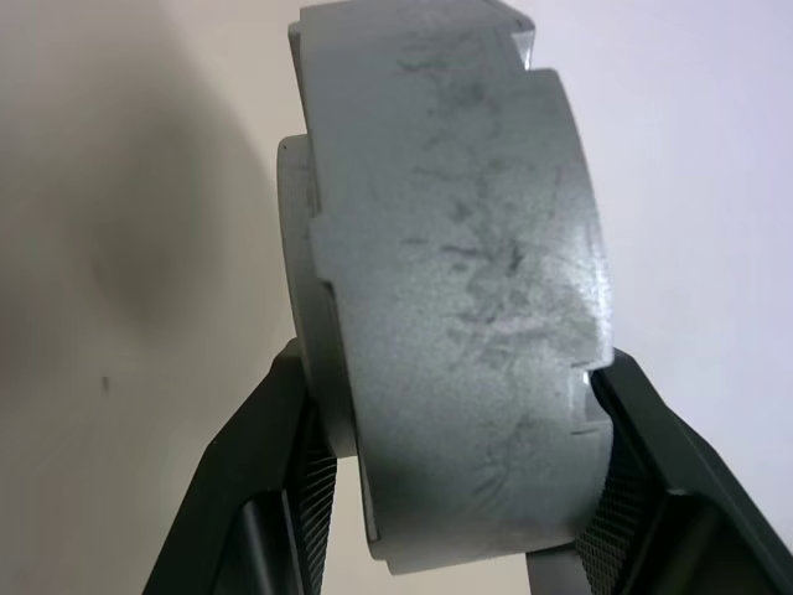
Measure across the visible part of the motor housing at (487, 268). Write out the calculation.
Real span ≈ 3.2 cm
Endpoints: (334, 294), (603, 249)
Span in pixels = √((603 - 334)² + (294 - 249)²) = 273 px
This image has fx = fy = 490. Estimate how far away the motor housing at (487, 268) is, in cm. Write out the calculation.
Depth = focal length · real span / span in pixels = 490 · 3.2 / 273 = 5.7 cm
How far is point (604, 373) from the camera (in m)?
0.072
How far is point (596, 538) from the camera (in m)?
0.070
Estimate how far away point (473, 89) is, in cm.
6.1
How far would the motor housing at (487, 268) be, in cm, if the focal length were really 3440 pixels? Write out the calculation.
Depth = focal length · real span / span in pixels = 3440 · 3.2 / 273 = 40.3 cm
